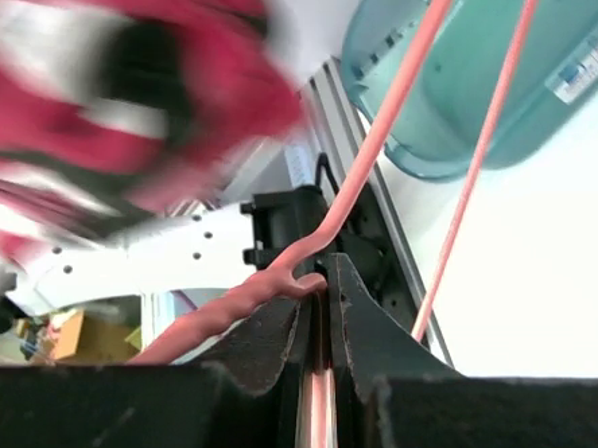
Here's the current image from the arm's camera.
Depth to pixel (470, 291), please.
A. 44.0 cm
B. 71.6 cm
A.
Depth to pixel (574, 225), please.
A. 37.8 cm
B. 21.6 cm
A.
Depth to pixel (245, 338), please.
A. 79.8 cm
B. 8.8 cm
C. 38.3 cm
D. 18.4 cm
B.
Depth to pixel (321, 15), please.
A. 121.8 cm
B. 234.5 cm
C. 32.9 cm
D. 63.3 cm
D.
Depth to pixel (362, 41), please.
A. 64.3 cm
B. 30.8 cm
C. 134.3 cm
A.
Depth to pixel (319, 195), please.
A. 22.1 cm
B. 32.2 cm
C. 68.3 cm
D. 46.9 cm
D.
